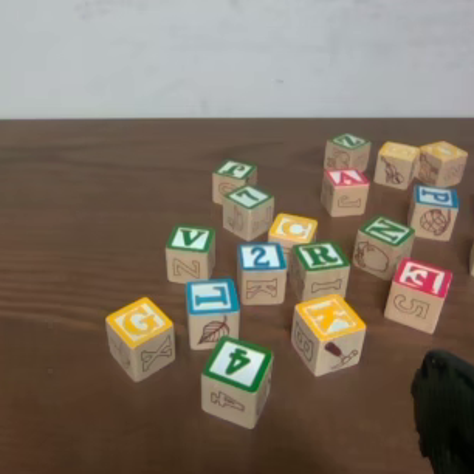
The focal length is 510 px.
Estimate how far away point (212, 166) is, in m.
0.510
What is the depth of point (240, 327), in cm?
32.2
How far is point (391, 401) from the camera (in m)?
0.271
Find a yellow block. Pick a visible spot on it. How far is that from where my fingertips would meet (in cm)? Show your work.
Where the fingertips would meet: at (158, 379), depth ≈ 9.5 cm
Yellow block: at (140, 333), depth ≈ 28.3 cm
Forward = object depth − fingertip depth = 28.3 − 9.5 = 18.8 cm
Right of the fingertips ≈ -1.2 cm
Down from the fingertips ≈ 4.0 cm
Distance = √(forward² + right² + down²) = √(18.8² + (-1.2)² + 4.0²) = 19.3 cm
